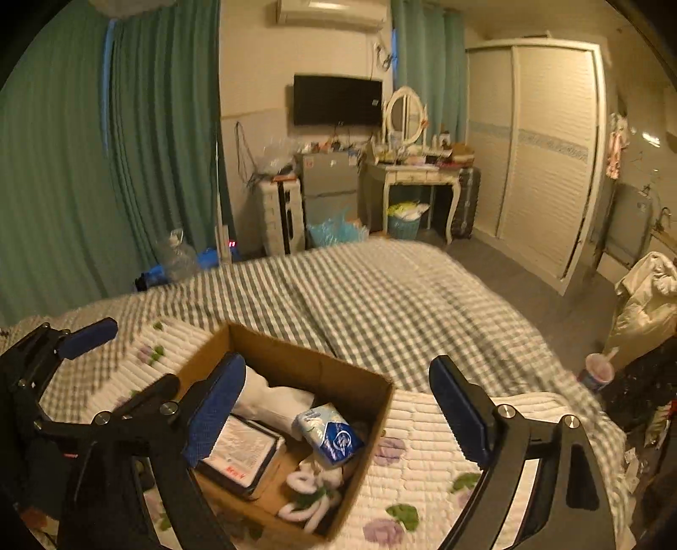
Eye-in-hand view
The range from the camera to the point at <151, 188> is 62 inches.
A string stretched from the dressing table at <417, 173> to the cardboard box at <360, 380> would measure 75 inches.
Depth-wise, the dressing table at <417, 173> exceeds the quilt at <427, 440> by 60 inches.
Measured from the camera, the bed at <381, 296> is 20 inches away.
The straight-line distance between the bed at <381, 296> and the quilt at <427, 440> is 11 inches.
